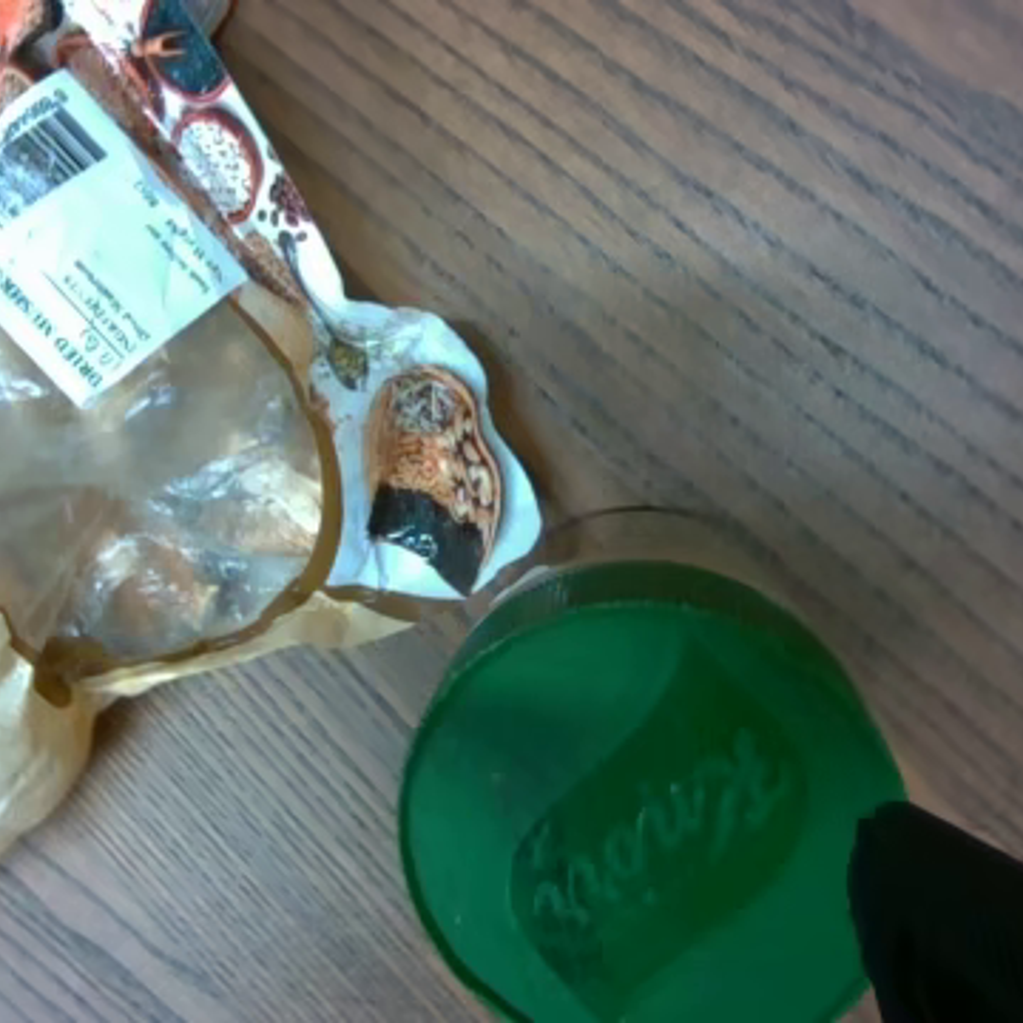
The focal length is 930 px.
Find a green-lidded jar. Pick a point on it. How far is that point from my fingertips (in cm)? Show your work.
Where the fingertips would meet: at (410, 846), depth ≈ 9.5 cm
Green-lidded jar: at (652, 765), depth ≈ 11.7 cm
Forward = object depth − fingertip depth = 11.7 − 9.5 = 2.2 cm
Right of the fingertips ≈ 3.1 cm
Down from the fingertips ≈ -0.2 cm
Straight-line distance = √(forward² + right² + down²) = √(2.2² + 3.1² + (-0.2)²) = 3.8 cm
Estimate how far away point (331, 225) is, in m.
0.202
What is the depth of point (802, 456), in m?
0.186
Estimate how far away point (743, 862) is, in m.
0.116
